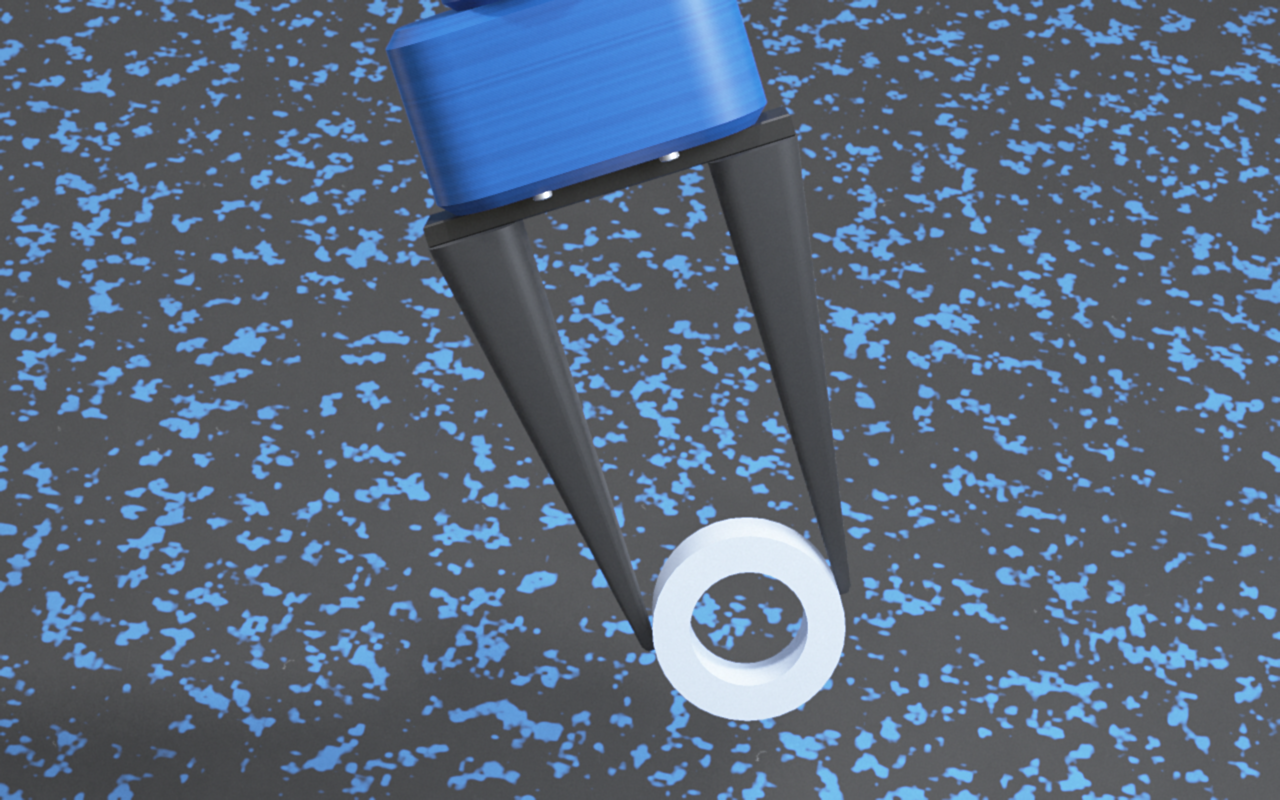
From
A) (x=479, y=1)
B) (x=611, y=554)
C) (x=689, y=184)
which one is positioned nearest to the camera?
(x=479, y=1)

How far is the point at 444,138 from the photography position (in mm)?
648

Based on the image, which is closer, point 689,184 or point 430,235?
point 430,235

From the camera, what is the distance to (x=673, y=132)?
0.645 meters

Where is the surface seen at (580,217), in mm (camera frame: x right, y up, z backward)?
(-29, 89, -1236)

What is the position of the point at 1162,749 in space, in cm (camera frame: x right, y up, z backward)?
(20.3, -13.6, -99.1)

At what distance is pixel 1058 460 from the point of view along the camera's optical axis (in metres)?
1.119

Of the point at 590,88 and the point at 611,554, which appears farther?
the point at 611,554

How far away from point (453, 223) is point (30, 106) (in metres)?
0.679

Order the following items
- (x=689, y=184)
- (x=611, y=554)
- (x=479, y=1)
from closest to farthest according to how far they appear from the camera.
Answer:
1. (x=479, y=1)
2. (x=611, y=554)
3. (x=689, y=184)

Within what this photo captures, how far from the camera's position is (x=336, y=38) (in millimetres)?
1346

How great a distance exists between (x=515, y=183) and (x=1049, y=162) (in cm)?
69.5

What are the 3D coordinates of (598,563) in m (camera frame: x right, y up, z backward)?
(-0.011, -0.044, -0.685)

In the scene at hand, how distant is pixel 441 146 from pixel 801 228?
0.095m

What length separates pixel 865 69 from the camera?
1353 mm

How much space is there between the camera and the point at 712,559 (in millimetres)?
682

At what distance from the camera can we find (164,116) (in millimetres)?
1281

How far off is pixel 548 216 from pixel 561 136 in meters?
0.591

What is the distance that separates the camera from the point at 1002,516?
1.089m

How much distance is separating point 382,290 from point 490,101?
54.6 cm

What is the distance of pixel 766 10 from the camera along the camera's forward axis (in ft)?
4.571

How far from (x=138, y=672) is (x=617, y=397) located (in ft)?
0.845
